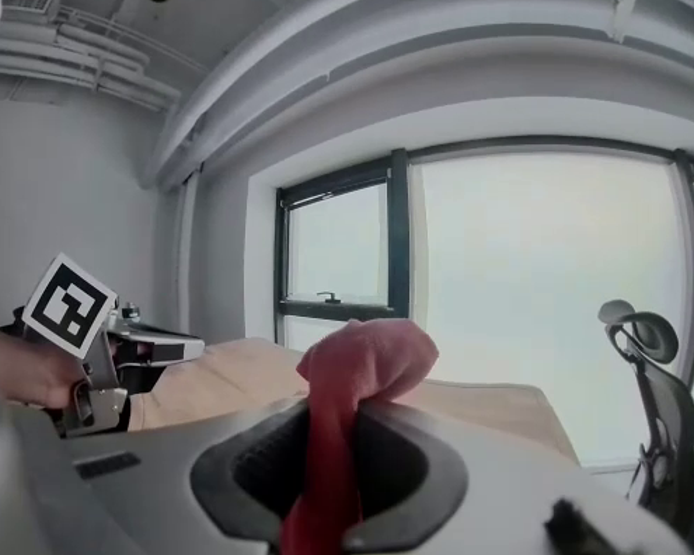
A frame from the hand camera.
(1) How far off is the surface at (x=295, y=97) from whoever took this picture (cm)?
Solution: approx. 90.6 cm
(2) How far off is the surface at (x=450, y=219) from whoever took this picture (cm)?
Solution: approx. 101.1 cm
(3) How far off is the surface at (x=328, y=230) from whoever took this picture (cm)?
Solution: approx. 137.4 cm
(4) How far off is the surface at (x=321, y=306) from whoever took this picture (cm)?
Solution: approx. 132.4 cm
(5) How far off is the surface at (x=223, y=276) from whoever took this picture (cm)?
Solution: approx. 140.0 cm
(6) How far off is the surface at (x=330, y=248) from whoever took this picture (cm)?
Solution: approx. 137.5 cm
